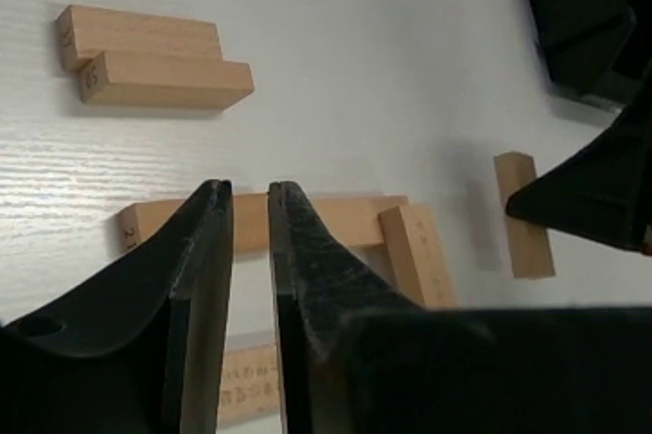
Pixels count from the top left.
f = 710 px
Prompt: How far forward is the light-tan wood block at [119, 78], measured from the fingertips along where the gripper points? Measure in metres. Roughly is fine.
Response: I'd say 0.11 m.

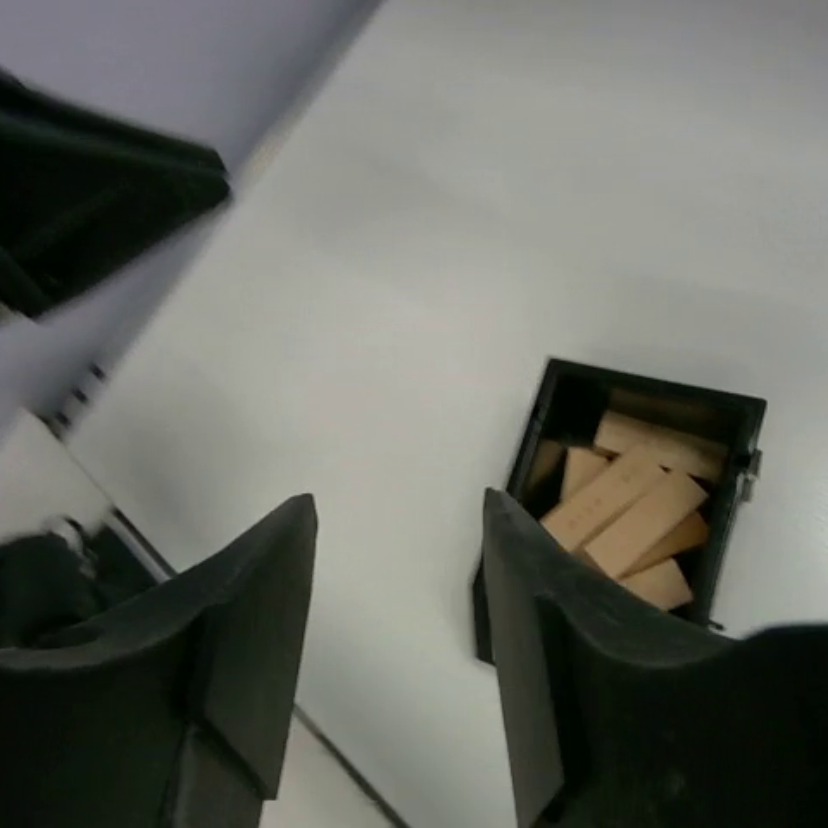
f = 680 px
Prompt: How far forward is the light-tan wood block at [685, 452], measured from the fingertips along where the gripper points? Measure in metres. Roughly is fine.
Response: I'd say 0.15 m.

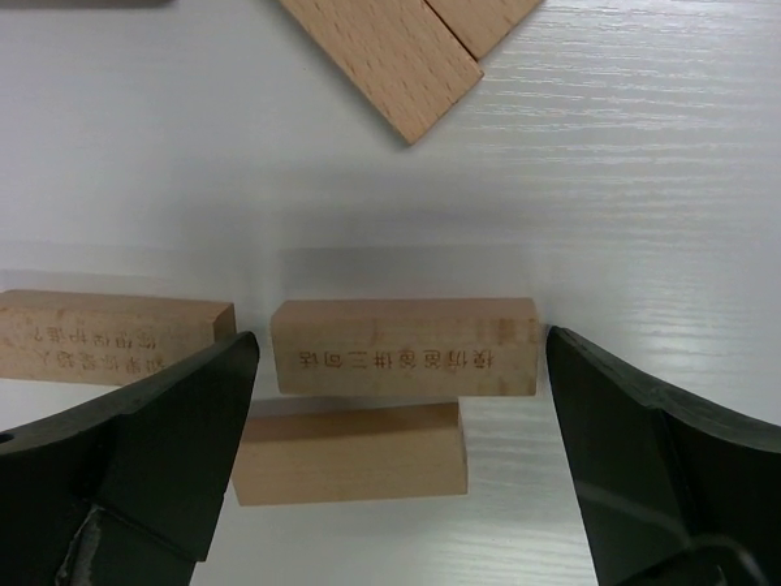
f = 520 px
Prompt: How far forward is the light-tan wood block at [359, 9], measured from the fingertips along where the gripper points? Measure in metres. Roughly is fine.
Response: I'd say 0.04 m.

